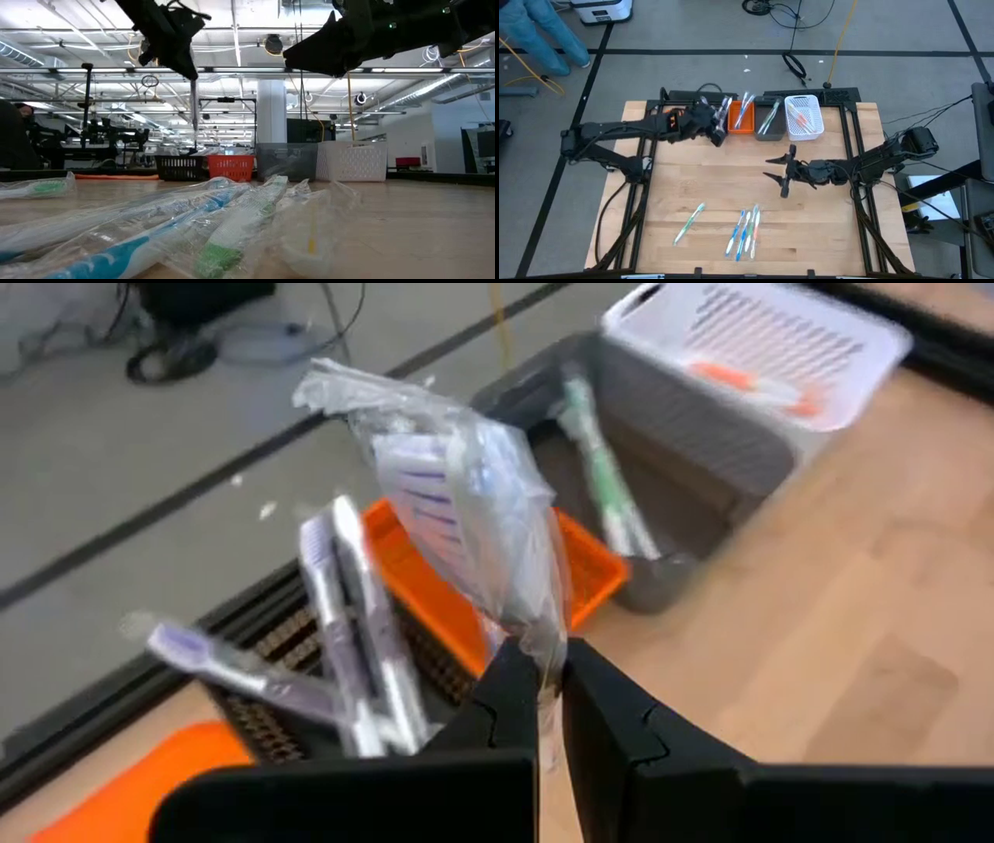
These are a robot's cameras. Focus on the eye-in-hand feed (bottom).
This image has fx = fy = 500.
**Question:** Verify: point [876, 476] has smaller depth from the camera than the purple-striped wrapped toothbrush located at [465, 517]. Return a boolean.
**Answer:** false

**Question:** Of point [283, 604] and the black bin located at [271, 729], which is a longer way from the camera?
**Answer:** point [283, 604]

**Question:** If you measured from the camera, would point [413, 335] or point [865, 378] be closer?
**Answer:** point [865, 378]

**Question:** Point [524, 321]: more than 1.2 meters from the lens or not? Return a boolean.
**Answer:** true

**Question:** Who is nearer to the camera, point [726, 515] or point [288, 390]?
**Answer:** point [726, 515]

